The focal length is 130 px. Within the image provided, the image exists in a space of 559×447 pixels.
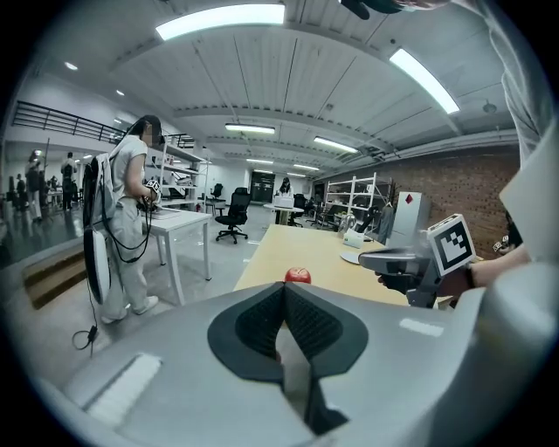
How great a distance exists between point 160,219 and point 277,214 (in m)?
2.487

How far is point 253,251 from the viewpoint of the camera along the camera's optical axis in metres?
2.277

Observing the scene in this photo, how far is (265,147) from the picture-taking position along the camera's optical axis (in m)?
4.292

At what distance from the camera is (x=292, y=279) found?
0.348m

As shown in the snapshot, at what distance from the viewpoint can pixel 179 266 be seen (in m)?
1.442

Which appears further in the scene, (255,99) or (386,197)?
(386,197)

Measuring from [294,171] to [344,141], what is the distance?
2.560 m

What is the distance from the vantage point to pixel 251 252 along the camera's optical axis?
2.224 m

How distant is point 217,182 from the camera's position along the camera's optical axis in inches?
218.61

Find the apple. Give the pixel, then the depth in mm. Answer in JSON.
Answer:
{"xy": [297, 276], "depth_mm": 349}

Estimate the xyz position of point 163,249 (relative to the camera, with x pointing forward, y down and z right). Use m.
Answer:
(1.680, 0.438, -1.874)

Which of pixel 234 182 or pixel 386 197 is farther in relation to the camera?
pixel 234 182

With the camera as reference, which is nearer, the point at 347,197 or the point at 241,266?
the point at 241,266

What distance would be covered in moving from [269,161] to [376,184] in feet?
13.637

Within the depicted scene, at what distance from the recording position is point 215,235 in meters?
2.744

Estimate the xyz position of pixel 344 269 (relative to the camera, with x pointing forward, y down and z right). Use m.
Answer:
(0.537, 0.212, 0.281)

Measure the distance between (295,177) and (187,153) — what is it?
14.131 ft

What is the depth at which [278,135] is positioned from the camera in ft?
11.996
